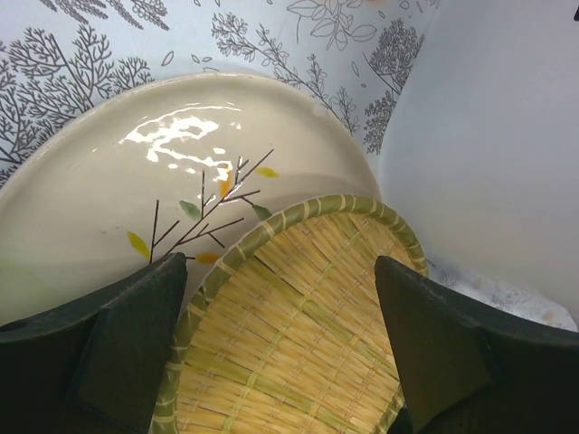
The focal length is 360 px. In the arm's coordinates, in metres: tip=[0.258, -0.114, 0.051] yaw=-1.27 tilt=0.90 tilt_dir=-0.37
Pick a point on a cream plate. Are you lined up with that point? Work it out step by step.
Cream plate: pixel (175, 166)
Going straight down, the gripper lands at: (258, 254)
Offset right in the image ≈ -0.032 m
Offset up in the image ≈ 0.040 m
Image right, in the arm's axes = (cos(yaw), sin(yaw)) = (cos(-1.27), sin(-1.27)) = (0.296, -0.955)
Image up, in the arm's axes = (-sin(yaw), cos(yaw)) = (0.955, 0.296)
Move = offset right * image right + offset up * image up = -0.032 * (0.296, -0.955) + 0.040 * (0.955, 0.296) = (0.029, 0.042) m
Target = tip + move = (0.258, -0.114) + (0.029, 0.042) = (0.287, -0.072) m
Length of the move = sqrt(0.029^2 + 0.042^2) = 0.051 m
Lined up (within 0.02 m)? 0.051 >= 0.02, so no
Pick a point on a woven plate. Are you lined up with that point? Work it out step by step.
Woven plate: pixel (288, 353)
Going straight down, the gripper lands at: (258, 254)
Offset right in the image ≈ 0.020 m
Offset up in the image ≈ -0.060 m
Image right, in the arm's axes = (cos(yaw), sin(yaw)) = (cos(-1.27), sin(-1.27)) = (0.296, -0.955)
Image up, in the arm's axes = (-sin(yaw), cos(yaw)) = (0.955, 0.296)
Move = offset right * image right + offset up * image up = 0.020 * (0.296, -0.955) + (-0.060) * (0.955, 0.296) = (-0.051, -0.037) m
Target = tip + move = (0.258, -0.114) + (-0.051, -0.037) = (0.207, -0.151) m
Length of the move = sqrt((-0.051)^2 + (-0.037)^2) = 0.063 m
Lined up (within 0.02 m)? 0.063 >= 0.02, so no
